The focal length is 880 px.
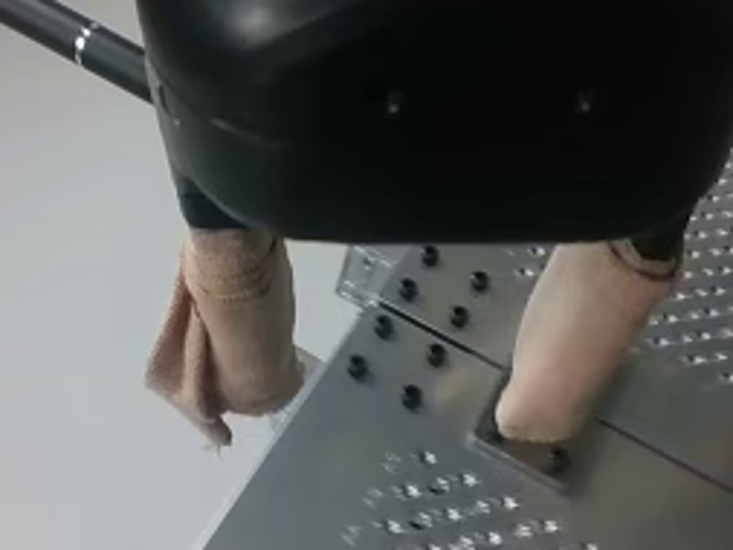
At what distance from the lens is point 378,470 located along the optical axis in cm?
38.6

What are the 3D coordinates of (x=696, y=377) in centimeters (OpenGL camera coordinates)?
(17.4, -5.4, -46.3)

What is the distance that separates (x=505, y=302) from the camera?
1.539 ft

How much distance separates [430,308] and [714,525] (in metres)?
0.169

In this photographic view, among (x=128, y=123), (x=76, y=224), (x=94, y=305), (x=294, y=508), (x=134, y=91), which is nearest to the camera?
(x=294, y=508)

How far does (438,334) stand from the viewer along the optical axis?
17.53 inches

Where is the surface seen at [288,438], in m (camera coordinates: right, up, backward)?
(-0.035, -0.073, -0.388)

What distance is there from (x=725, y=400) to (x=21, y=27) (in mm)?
487

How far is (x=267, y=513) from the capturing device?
0.362 metres

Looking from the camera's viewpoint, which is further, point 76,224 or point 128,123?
point 128,123

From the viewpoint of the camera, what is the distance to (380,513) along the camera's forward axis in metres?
0.373

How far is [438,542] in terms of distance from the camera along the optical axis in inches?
14.57

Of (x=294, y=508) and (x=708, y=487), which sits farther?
(x=708, y=487)

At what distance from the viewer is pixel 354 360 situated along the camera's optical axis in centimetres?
42.2

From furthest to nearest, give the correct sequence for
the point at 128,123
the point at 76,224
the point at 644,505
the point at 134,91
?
the point at 134,91 → the point at 128,123 → the point at 76,224 → the point at 644,505

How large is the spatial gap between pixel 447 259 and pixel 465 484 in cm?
13.4

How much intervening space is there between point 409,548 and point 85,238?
9.20 inches

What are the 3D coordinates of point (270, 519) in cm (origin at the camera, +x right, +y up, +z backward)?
(-4.0, -10.2, -36.0)

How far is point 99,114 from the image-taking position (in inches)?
21.01

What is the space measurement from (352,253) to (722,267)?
8.72 inches

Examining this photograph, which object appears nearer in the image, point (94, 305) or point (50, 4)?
point (94, 305)

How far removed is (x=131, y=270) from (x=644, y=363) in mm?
272

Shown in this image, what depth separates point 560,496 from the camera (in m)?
0.398
